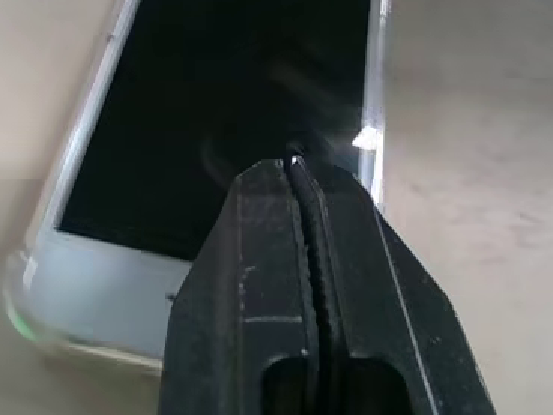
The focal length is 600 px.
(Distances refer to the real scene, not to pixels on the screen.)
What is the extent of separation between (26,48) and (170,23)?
0.097 ft

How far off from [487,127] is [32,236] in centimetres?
9.6

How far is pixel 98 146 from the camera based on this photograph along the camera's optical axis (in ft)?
0.345

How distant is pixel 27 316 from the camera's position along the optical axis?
0.091 m

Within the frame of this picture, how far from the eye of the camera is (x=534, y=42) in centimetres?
14.7

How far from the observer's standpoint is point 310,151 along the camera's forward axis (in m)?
0.115

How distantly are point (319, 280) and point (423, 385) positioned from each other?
0.049ft

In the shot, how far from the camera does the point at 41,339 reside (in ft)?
0.297

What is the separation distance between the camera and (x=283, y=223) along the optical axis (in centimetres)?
7.2

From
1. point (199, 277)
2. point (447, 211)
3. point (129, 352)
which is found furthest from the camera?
point (447, 211)

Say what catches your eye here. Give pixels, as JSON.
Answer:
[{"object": "white smartphone", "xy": [209, 80]}]

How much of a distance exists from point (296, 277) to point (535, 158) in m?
0.085

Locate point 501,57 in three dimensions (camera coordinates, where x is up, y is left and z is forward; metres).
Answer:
(0.036, -0.053, 0.141)

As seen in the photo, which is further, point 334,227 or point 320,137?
point 320,137

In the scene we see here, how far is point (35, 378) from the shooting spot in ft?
0.291

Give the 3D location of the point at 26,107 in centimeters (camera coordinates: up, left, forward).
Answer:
(1.9, 4.8, 10.9)

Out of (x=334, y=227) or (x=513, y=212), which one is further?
(x=513, y=212)

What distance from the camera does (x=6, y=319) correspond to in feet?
0.301
